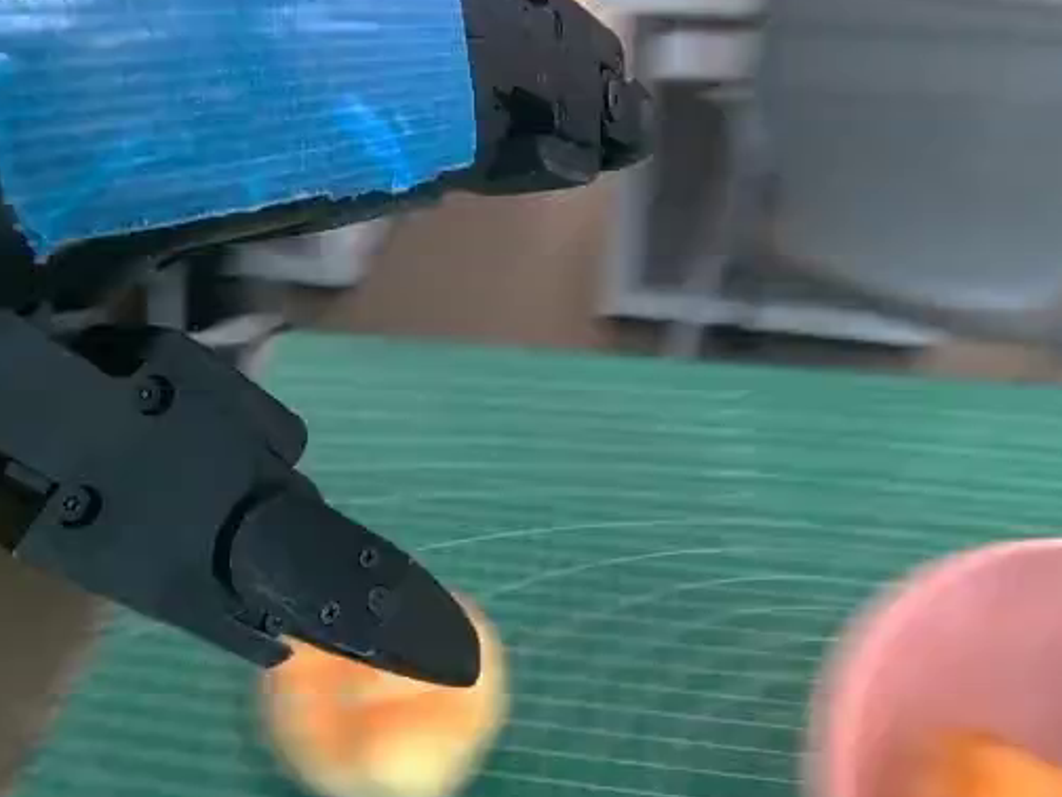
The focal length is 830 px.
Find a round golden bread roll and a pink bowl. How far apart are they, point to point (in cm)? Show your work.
Round golden bread roll: pixel (384, 745), depth ≈ 25.2 cm
Pink bowl: pixel (1025, 644), depth ≈ 25.0 cm
Gap in the image plane ≈ 19.8 cm
Depth gap = 25.2 - 25.0 = 0.2 cm
Distance = sqrt(gap in the image plane^2 + depth gap^2) = sqrt(19.8^2 + 0.2^2) = 19.8 cm
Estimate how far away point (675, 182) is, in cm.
118.7
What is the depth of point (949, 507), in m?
0.380
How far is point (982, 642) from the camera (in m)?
0.249
